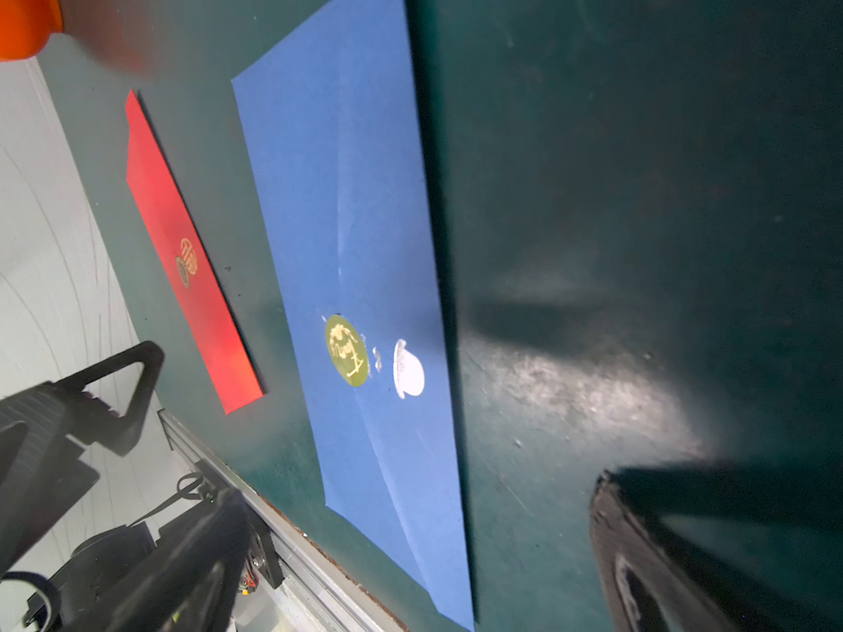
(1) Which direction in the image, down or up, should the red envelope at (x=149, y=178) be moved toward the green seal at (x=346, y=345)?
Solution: down
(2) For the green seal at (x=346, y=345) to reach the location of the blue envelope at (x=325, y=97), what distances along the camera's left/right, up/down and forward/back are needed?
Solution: left: 0.1cm, up: 8.4cm, back: 3.4cm
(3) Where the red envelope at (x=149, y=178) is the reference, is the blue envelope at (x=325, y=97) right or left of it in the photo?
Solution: right
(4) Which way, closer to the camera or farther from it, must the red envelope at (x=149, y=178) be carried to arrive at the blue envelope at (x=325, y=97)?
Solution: closer
